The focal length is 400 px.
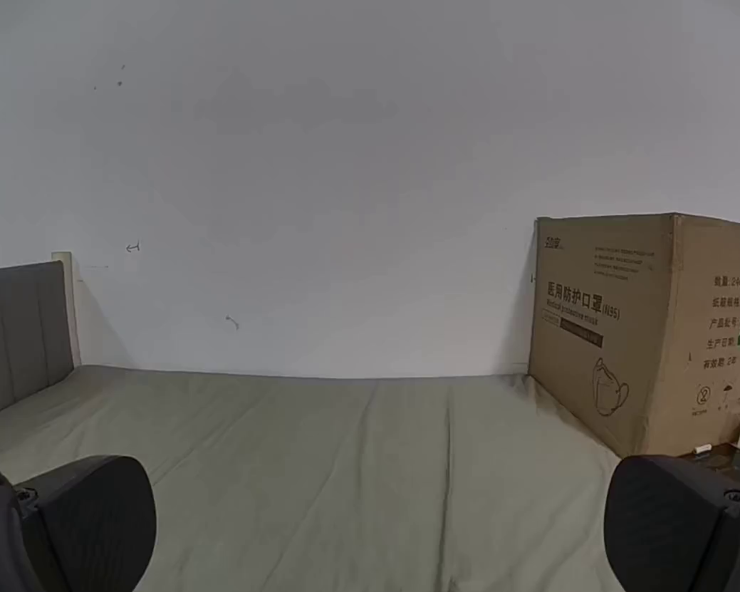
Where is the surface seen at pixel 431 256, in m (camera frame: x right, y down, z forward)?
(0.180, -0.113, 1.161)

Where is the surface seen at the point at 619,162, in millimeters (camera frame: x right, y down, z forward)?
(816, -425, 1110)

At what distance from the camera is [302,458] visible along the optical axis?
2.405 ft

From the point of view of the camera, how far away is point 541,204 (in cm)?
114.4

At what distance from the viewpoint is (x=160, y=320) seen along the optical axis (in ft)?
3.791

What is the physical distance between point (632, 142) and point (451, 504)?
1.231m

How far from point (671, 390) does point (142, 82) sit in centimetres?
160.7

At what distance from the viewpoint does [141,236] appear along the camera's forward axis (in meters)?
1.113

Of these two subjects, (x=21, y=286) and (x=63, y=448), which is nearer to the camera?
(x=63, y=448)

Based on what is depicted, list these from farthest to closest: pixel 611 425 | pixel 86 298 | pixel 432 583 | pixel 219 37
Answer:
pixel 86 298
pixel 219 37
pixel 611 425
pixel 432 583

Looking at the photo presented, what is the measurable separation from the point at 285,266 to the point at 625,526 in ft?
3.681

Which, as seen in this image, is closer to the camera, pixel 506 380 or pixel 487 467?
pixel 487 467

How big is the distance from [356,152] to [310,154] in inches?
5.23

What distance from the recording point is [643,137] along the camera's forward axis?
1.091 m

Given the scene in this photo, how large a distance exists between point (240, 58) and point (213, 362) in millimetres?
934

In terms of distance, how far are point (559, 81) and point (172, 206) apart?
1.266 m

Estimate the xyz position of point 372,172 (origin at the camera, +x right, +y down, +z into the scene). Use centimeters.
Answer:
(0.8, -35.2, 111.4)

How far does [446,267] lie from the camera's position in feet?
3.832

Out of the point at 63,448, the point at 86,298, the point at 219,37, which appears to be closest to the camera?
the point at 63,448

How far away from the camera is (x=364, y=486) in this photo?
2.135 feet

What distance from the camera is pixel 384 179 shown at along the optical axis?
1119 millimetres

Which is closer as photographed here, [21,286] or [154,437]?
[154,437]

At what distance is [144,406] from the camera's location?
2.944 ft
